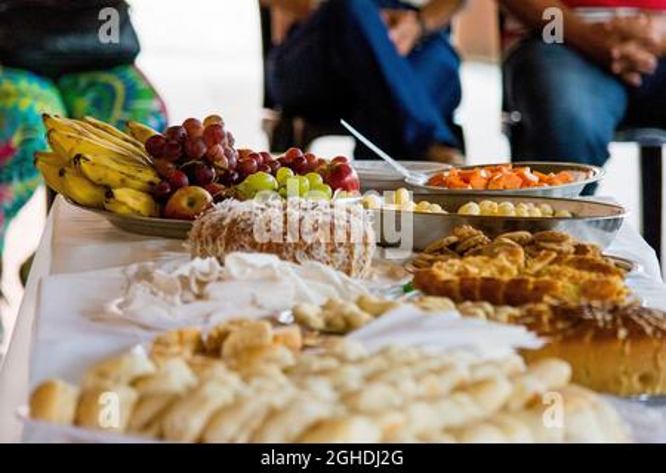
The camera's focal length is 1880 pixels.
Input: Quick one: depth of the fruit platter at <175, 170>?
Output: Depth: 2.64 meters.
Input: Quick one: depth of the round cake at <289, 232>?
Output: Depth: 2.24 meters.
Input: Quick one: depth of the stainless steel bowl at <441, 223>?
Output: Depth: 2.46 meters.
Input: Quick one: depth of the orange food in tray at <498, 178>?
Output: Depth: 2.77 meters.
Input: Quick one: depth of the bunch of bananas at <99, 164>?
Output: Depth: 2.65 meters.
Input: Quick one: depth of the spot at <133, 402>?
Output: Depth: 1.73 meters.
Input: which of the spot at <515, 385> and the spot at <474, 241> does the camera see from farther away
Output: The spot at <474, 241>, it's more distant.
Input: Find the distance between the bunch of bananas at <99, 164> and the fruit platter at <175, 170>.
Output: They're about 0.11 meters apart.
